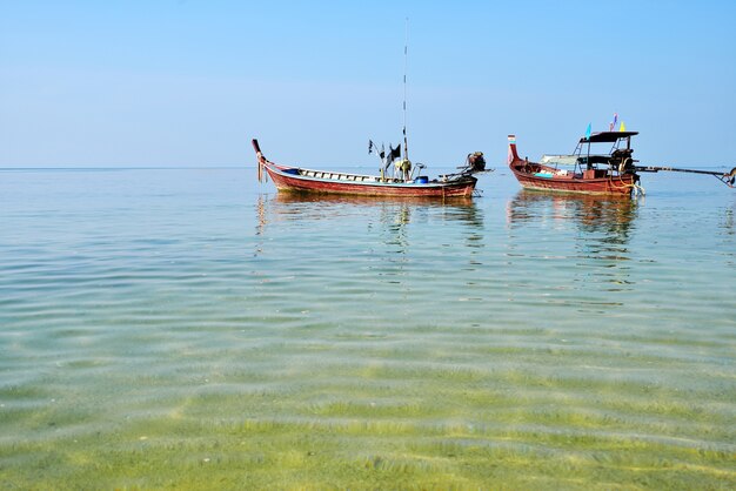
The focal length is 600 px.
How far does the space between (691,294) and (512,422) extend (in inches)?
259

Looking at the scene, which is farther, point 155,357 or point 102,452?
point 155,357

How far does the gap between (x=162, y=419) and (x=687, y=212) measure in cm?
3403

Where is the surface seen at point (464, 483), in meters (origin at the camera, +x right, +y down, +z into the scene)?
(0.62, 1.51, 3.83)

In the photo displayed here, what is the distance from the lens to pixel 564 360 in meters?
6.30

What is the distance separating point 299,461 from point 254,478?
1.14 ft

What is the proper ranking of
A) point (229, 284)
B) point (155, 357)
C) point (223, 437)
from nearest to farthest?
1. point (223, 437)
2. point (155, 357)
3. point (229, 284)

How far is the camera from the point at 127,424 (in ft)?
15.6

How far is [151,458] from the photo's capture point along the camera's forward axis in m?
4.19

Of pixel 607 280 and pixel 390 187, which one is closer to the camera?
pixel 607 280

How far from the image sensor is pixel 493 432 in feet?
14.9

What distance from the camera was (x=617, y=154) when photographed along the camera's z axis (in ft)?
141

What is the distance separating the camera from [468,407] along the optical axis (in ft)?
16.6

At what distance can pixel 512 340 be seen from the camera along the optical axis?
23.2 ft

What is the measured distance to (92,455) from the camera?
4262 mm

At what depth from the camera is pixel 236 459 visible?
4.16 metres

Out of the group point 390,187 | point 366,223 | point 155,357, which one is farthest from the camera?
point 390,187

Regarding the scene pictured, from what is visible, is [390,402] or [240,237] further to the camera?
[240,237]

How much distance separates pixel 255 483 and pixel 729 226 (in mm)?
25224

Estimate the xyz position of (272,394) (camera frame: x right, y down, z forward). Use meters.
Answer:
(-0.85, 1.32, 5.37)

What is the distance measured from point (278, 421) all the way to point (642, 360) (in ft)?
12.8

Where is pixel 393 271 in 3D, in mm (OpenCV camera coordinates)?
(512, 536, 12242)

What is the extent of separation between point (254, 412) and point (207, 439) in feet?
1.80
